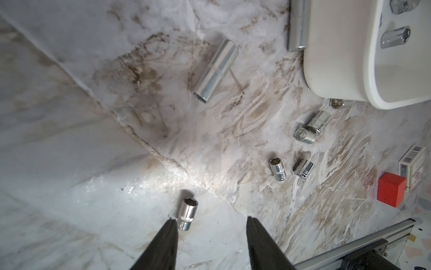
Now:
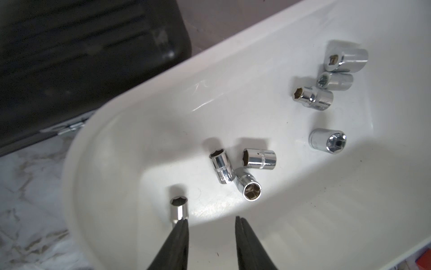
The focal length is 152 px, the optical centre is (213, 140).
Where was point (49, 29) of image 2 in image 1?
out of view
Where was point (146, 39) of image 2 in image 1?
moved
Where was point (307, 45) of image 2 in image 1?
out of view
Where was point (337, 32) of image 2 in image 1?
out of view
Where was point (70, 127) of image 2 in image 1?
out of view
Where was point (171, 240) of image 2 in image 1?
on the gripper
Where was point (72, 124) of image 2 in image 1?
out of view
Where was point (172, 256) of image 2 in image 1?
on the gripper
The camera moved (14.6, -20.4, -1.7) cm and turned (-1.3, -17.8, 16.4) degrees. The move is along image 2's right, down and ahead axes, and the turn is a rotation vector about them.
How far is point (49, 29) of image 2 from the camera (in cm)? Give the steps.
Match in image 1: out of view, so can't triangulate
Estimated depth ≈ 5.6 cm
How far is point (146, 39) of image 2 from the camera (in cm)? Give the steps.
Match in image 1: it moved, so can't triangulate
Estimated depth ≈ 6.0 cm
